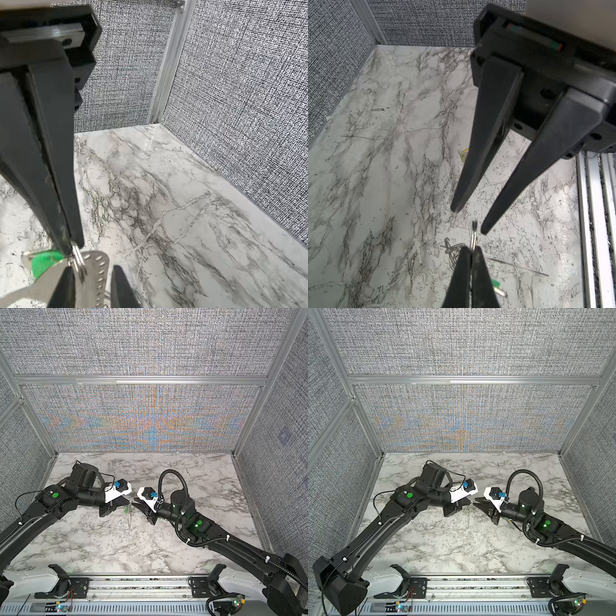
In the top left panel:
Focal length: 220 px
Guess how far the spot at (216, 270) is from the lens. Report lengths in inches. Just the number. 17.6
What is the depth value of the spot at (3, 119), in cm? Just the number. 7.4
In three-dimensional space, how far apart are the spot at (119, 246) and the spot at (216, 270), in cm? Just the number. 18.0
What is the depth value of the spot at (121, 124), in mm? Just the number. 864
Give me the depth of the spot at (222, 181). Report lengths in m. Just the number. 0.677
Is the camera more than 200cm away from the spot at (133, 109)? No
